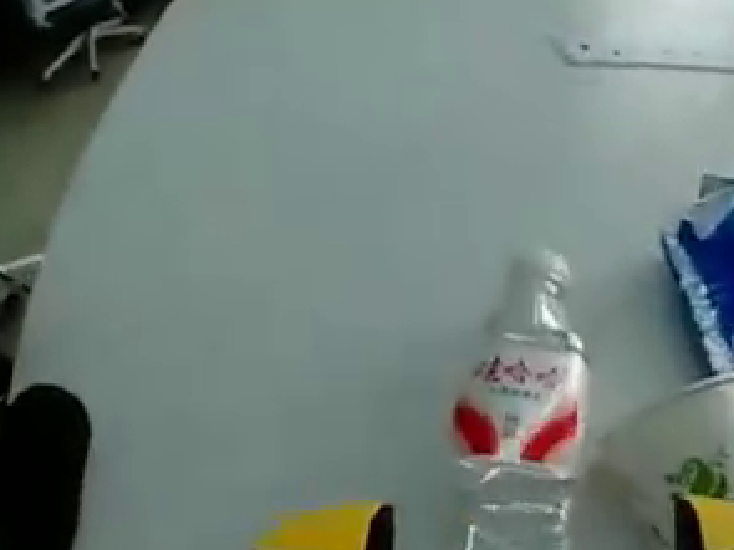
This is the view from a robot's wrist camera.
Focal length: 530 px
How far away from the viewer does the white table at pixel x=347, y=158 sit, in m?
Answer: 0.357 m
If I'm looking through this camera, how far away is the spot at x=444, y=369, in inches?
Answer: 9.8 in
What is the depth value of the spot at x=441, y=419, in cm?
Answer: 23.1 cm
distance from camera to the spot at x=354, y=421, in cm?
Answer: 23.6 cm
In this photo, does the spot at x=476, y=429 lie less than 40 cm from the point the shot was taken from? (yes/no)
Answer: yes
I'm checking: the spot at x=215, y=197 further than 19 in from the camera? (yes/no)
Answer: no
